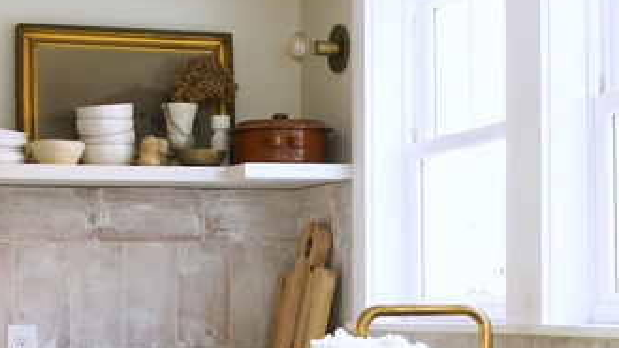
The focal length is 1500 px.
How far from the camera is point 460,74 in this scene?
3557 millimetres

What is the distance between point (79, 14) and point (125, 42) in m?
0.14

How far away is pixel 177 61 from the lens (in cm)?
411

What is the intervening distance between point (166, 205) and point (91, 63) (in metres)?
0.43

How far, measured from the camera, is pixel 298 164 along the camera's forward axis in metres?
3.77

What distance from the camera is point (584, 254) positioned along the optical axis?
2903mm

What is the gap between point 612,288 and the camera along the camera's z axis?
2.85m

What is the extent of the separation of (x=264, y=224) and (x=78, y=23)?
74 centimetres

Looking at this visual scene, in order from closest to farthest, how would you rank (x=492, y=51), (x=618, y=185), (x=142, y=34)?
(x=618, y=185) → (x=492, y=51) → (x=142, y=34)

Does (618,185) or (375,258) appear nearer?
(618,185)

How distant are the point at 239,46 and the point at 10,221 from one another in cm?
79

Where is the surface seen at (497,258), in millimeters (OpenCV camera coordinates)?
(421, 189, 3347)

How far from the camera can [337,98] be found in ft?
13.1

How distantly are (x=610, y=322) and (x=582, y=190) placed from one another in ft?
0.86

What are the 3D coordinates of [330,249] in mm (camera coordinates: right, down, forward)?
(55, 199, 3979)

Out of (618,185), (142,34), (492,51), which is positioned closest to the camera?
(618,185)

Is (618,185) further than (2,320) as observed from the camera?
No

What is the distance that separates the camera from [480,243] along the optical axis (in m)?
3.42

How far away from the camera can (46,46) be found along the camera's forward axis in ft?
13.1

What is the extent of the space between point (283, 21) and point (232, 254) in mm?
673

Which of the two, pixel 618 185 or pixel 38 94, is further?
pixel 38 94

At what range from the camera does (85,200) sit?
405 centimetres

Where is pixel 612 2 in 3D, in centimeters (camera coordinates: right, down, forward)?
(58, -33, 288)
